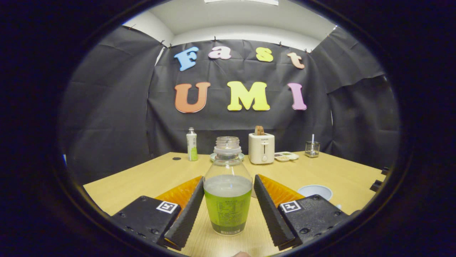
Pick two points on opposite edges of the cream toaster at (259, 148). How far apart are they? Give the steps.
Actual size ≈ 13.6 cm
Edge pixels: (248, 148), (274, 148)
Size in pixels = 274 - 248 = 26 px
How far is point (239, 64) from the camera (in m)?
0.90
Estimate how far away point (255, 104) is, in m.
0.89
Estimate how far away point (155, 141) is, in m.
0.83
